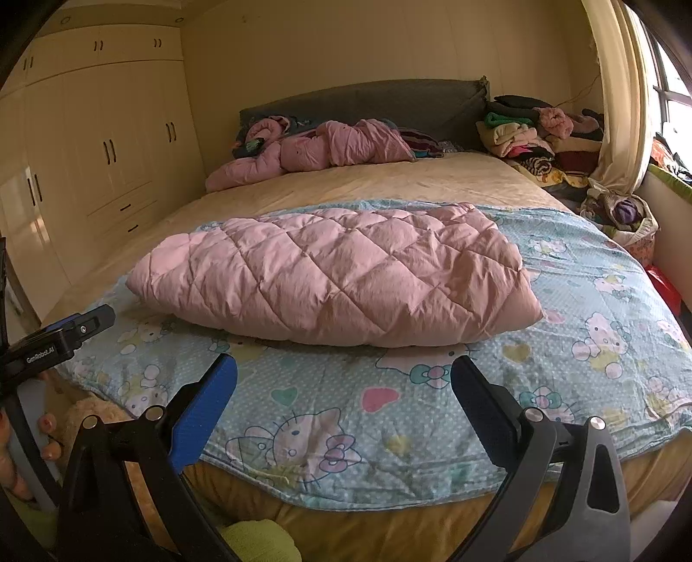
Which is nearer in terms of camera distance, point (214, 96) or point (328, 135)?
point (328, 135)

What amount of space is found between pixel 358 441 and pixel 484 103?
90.07 inches

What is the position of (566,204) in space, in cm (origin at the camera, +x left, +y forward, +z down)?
(-141.1, 118.7, -50.6)

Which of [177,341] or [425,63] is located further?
[425,63]

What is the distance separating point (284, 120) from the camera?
5.211 feet

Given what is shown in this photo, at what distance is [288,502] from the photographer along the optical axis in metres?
0.166

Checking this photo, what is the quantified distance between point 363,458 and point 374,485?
0.028m

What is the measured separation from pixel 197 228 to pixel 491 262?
0.891 m

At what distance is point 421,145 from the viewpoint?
1.407 m

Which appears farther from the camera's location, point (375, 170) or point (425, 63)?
point (425, 63)

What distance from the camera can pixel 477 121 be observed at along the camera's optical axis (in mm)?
1595

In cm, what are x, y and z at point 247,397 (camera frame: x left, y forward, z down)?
(10.8, 26.2, 12.6)

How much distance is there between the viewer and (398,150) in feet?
4.287

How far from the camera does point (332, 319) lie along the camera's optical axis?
266 mm

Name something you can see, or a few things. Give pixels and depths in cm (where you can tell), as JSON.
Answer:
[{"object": "blue cartoon sheet", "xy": [584, 346]}, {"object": "folded pink quilted garment", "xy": [337, 277], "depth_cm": 28.7}]

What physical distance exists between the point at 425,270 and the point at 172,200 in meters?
2.796

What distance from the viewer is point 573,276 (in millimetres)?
336

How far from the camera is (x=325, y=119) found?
1.872m
